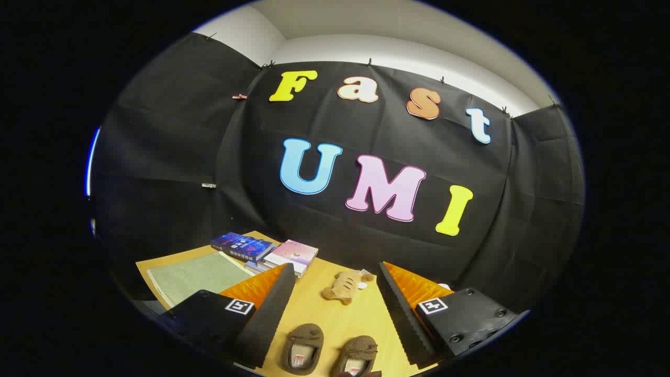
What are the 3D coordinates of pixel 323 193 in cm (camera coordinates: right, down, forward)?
(-8.7, -0.8, 92.4)

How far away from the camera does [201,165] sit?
2.892 ft

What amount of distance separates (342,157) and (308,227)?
48.4 cm

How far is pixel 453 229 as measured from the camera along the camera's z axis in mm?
799

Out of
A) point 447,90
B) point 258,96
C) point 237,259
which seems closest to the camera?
point 237,259

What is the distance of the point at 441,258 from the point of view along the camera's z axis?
811 mm

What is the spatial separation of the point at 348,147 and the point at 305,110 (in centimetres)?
42.3

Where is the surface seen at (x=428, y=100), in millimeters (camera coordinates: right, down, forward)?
(550, -673, 800)

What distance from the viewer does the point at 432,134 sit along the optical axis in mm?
809

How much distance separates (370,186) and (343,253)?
0.440m

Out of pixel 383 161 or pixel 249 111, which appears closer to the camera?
pixel 383 161

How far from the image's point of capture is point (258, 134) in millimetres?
1020

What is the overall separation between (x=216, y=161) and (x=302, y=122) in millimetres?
712

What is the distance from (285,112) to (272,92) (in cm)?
29.6

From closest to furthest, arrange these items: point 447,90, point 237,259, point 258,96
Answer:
point 237,259 < point 447,90 < point 258,96

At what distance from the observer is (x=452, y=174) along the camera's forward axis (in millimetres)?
794

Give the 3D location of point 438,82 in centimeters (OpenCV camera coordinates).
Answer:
(66.8, -87.7, 76.5)

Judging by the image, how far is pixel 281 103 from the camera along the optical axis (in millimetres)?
998

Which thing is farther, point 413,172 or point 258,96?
point 258,96

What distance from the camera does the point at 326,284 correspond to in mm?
625

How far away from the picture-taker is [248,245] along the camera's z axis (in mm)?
672
